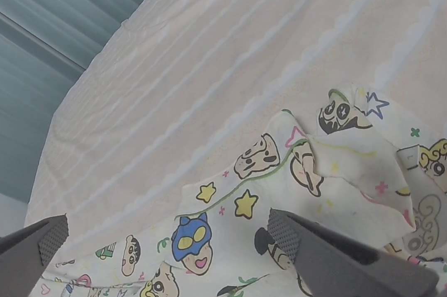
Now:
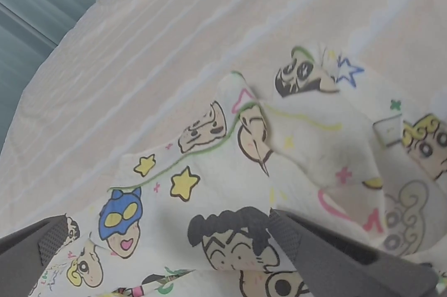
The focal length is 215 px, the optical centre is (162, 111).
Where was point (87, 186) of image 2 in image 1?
[142, 211]
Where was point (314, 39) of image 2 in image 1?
[347, 81]
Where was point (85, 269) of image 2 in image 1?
[160, 288]
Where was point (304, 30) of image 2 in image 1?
[336, 66]
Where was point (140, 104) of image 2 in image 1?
[189, 135]
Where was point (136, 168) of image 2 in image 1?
[198, 196]
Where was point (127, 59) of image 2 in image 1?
[168, 89]
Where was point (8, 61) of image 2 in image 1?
[37, 86]
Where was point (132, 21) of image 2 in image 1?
[166, 50]
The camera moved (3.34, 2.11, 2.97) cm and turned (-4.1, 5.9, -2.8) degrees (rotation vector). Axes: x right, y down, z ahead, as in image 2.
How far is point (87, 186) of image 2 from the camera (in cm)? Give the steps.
Match in image 1: (142, 211)
Lens distortion: too large to triangulate
Depth by eye ≈ 26.0 cm
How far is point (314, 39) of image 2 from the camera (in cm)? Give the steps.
Match in image 1: (347, 81)
Lens distortion: too large to triangulate
Depth by eye ≈ 14.9 cm
